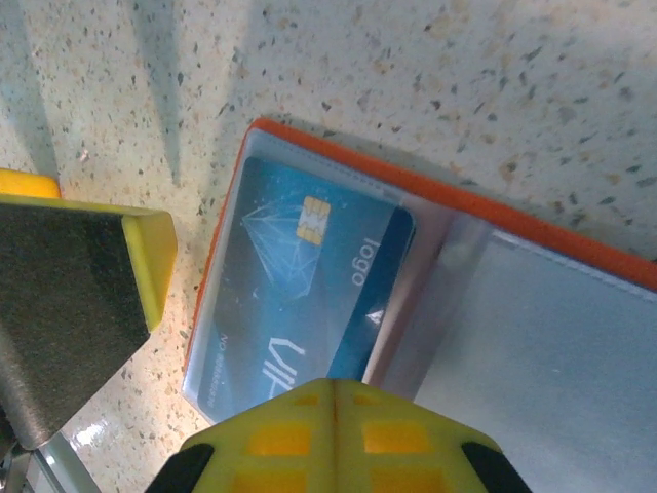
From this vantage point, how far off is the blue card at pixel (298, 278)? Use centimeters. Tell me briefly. Along the camera's viewing axis, the blue card at pixel (298, 278) is 11.3 cm out.
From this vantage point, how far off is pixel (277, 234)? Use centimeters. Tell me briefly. Along the camera's viewing axis, pixel (277, 234) is 11.6 cm out.
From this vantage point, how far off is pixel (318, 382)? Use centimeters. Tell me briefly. Along the camera's viewing axis, pixel (318, 382) is 8.7 cm out.
